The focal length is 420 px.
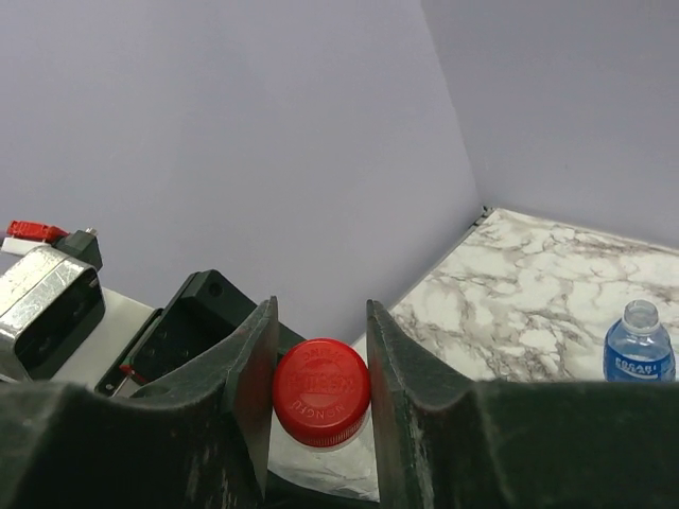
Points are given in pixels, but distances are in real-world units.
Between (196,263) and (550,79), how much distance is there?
2.014ft

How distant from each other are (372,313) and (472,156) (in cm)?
83.3

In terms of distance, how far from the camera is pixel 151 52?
1.667ft

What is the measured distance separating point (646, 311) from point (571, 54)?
1.304 feet

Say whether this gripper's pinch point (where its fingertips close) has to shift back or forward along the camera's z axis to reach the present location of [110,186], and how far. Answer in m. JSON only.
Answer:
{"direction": "forward", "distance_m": 0.377}

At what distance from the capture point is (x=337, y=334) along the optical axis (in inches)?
32.57

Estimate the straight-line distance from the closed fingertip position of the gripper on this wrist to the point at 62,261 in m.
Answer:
0.105

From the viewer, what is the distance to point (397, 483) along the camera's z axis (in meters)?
0.075

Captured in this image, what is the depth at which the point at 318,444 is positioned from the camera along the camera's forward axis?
0.115m

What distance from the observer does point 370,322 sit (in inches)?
4.99

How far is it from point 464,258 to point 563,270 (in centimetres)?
19.1

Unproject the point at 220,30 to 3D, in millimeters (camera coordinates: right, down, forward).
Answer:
(-162, -301, 545)

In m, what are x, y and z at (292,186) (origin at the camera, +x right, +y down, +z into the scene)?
(-0.082, -0.116, 0.673)

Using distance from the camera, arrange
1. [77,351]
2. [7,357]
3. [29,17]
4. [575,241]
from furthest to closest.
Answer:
[575,241] → [29,17] → [77,351] → [7,357]

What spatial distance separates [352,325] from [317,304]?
0.106 metres

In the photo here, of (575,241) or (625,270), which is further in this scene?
(575,241)

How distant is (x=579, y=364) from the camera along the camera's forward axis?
0.601 m

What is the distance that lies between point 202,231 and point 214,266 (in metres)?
0.060

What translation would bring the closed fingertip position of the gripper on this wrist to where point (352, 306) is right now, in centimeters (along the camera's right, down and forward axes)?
(2.6, 7.9, 67.9)

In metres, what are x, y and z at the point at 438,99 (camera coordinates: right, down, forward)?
(0.185, -0.306, 0.799)

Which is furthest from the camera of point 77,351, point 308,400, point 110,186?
point 110,186

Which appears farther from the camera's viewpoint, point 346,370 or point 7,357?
point 7,357

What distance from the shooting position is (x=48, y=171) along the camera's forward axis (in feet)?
1.590

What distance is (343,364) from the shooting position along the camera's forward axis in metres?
0.124

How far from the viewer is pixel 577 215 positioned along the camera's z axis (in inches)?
30.86

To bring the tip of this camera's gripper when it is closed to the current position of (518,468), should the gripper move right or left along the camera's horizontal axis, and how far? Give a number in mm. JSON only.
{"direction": "right", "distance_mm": 19}

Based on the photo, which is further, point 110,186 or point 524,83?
point 524,83
